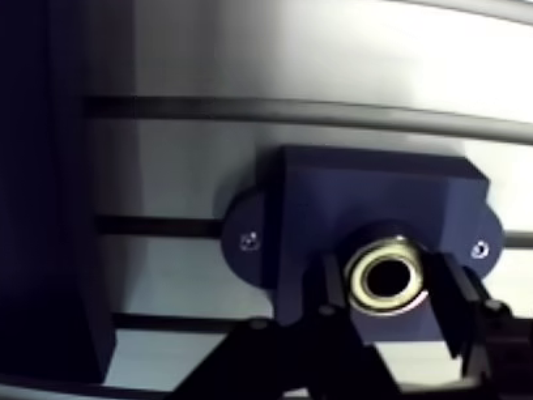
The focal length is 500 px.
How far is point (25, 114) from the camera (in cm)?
16.5
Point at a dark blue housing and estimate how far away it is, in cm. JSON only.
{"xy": [374, 194], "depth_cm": 17.2}
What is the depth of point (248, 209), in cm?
18.8
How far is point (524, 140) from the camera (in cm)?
19.7
